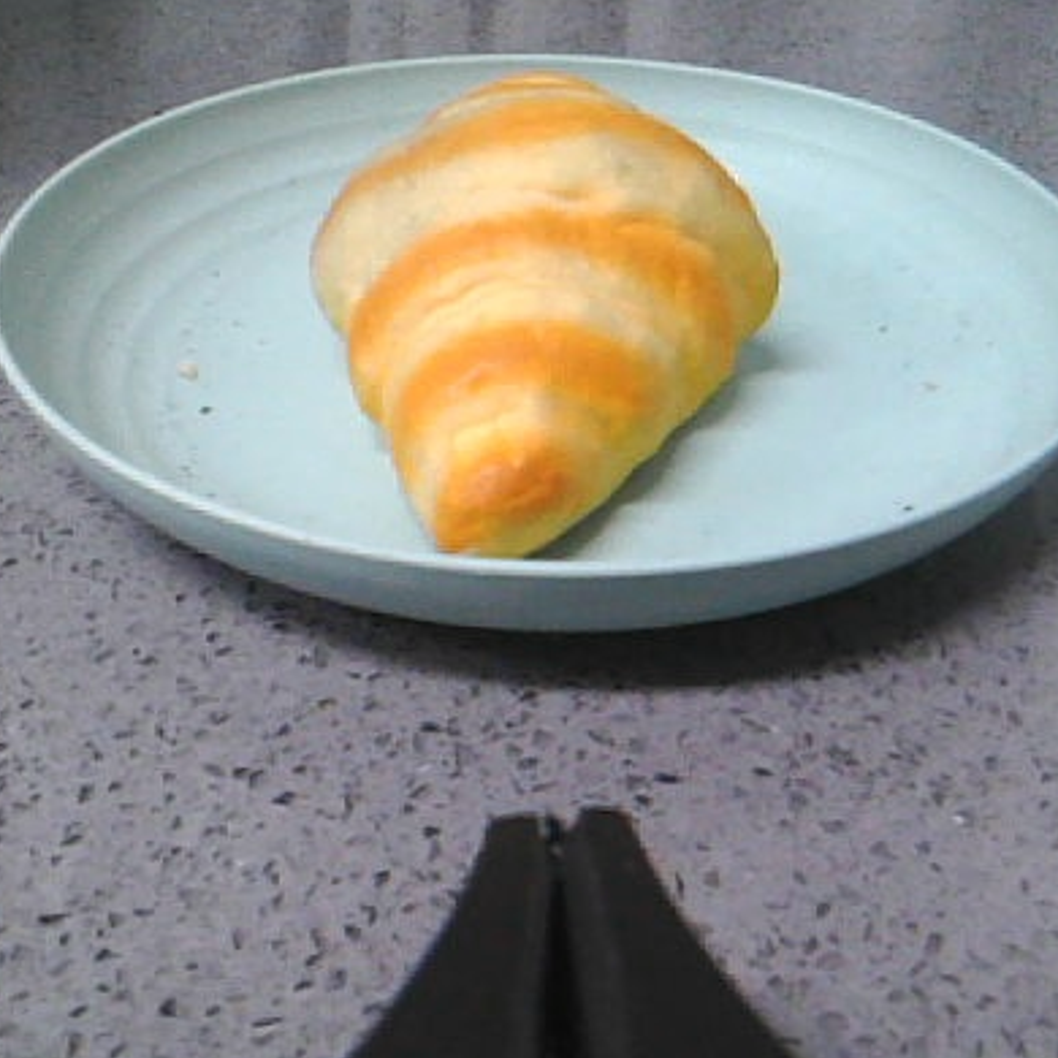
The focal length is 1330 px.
Query: How wide do my fingers need to spread to hold the bread at column 541, row 307? Tell me briefly.
Result: About 74mm.
Query: How far off is the pale green plate at column 131, row 337 from the bread at column 541, row 307? Tell me briefly.
Result: That's roughly 92mm.
Query: Say which is nearer to the lens: the bread at column 541, row 307 or the pale green plate at column 131, row 337. Tell me briefly.
Result: I'd say the bread.
